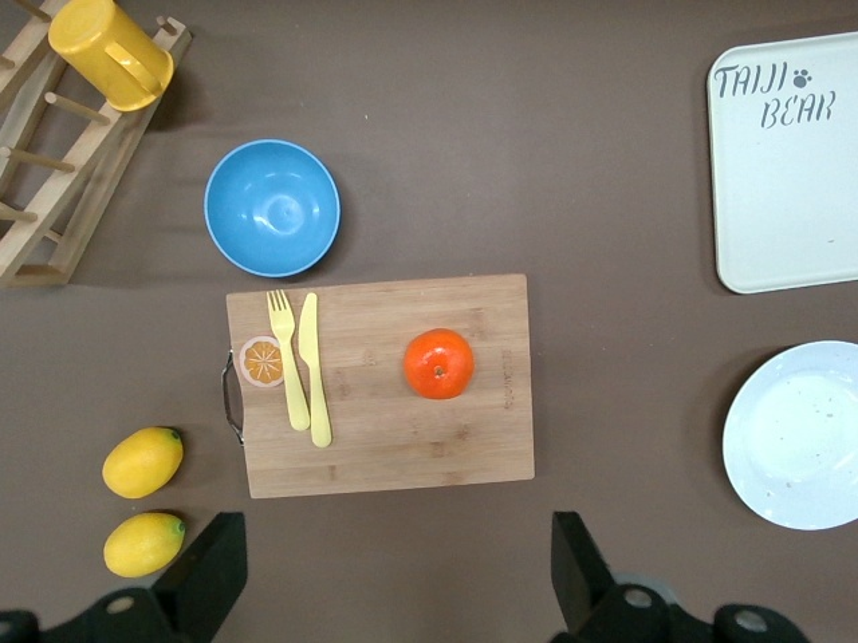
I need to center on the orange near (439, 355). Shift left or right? right
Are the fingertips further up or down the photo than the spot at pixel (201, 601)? up
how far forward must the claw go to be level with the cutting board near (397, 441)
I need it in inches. 16.4 inches
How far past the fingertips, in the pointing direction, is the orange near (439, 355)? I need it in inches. 14.1 inches
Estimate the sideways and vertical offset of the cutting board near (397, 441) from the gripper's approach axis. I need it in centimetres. 3.1 centimetres to the left; 10.4 centimetres down
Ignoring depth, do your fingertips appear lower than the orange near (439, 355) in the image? yes
